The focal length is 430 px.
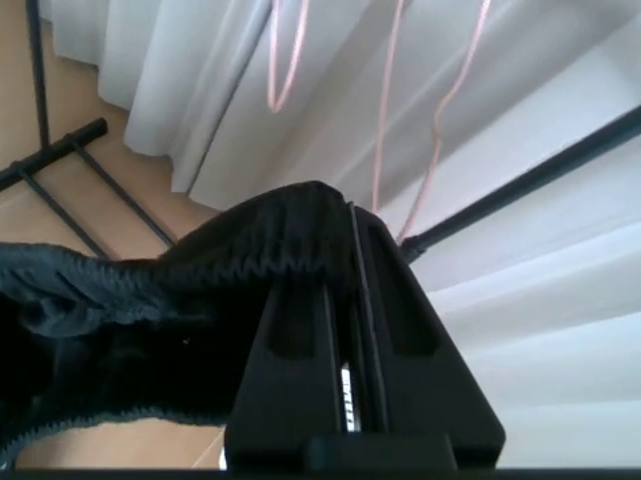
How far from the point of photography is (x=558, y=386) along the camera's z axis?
93.7cm

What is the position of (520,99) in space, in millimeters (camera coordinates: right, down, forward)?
(273, -193, 602)

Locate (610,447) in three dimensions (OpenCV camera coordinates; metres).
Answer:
(0.626, 0.448, 0.948)

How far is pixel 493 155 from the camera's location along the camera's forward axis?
702mm

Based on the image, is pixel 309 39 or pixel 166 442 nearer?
pixel 309 39

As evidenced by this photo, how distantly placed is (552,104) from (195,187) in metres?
0.975

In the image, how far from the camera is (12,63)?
1.284 m

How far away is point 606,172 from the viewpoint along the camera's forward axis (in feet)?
2.059

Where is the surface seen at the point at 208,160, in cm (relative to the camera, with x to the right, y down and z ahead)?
(-29.8, -21.2, 115.1)

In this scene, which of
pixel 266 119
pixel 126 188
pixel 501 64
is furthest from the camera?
pixel 126 188

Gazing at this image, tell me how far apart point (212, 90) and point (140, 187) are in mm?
509

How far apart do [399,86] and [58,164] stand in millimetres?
1022

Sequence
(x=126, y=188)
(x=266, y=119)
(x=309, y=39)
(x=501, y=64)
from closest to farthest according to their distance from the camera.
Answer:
(x=501, y=64), (x=309, y=39), (x=266, y=119), (x=126, y=188)

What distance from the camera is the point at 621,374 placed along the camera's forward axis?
0.804 meters

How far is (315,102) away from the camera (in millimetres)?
887

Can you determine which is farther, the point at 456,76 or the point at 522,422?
the point at 522,422

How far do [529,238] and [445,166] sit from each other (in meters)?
0.191

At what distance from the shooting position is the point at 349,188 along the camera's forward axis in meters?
0.986

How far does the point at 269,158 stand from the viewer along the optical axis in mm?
1098

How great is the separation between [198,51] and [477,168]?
675 mm

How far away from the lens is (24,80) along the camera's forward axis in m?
1.280

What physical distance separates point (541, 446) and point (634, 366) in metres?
0.456

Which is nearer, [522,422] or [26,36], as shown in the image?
[522,422]
